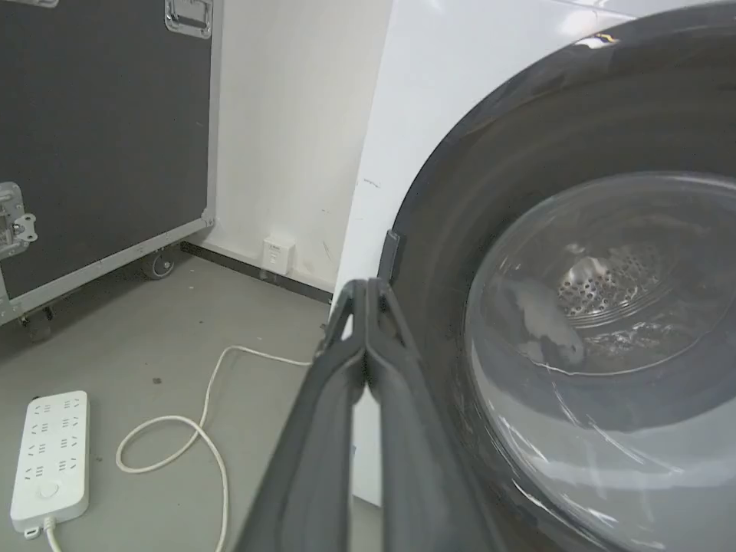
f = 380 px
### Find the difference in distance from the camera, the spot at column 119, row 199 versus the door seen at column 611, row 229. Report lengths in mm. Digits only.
457

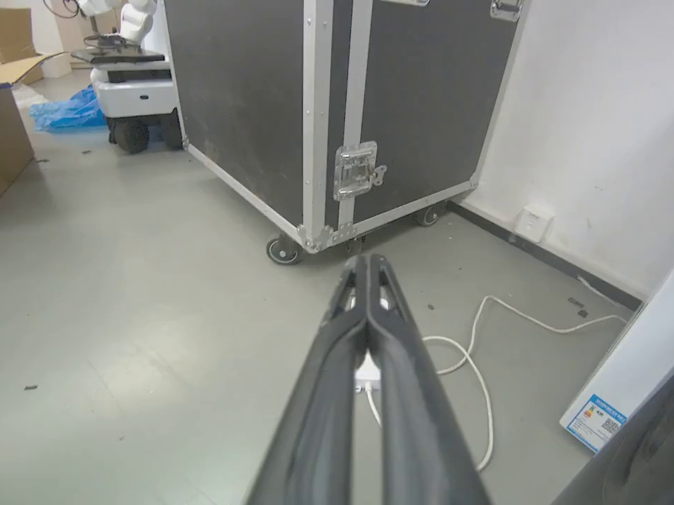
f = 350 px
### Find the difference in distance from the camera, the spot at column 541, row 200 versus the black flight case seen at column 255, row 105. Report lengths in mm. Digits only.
219

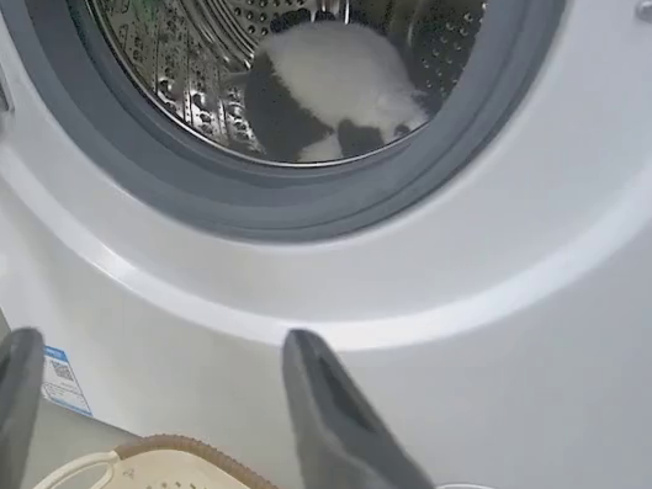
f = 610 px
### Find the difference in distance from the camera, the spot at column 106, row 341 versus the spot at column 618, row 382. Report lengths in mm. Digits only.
172

